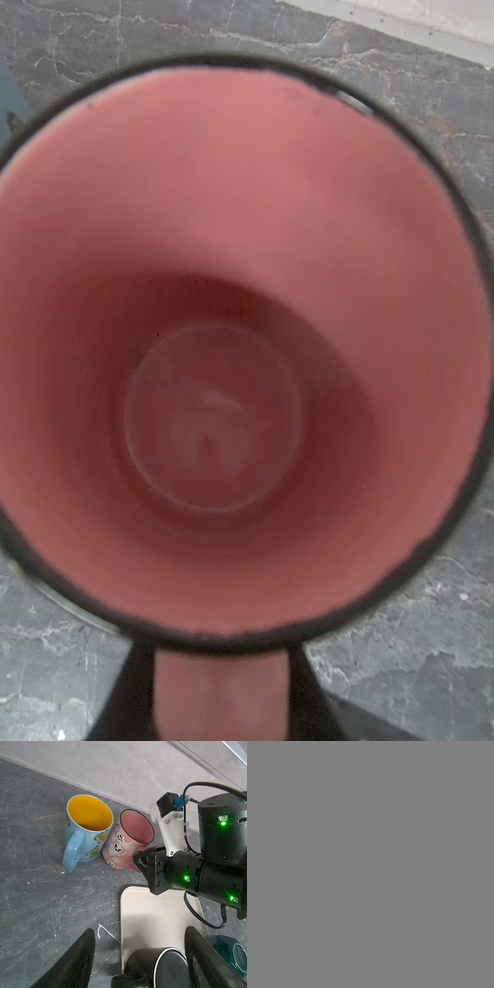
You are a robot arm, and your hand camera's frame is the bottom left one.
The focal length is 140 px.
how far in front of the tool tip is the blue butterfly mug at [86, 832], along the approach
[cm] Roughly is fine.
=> Still 17 centimetres.
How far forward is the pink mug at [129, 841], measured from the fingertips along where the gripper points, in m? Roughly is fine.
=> About 0.20 metres along the axis.
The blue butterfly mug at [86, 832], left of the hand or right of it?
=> Going by the photo, left.
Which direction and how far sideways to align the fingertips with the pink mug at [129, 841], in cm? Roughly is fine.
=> Roughly 2 centimetres left.
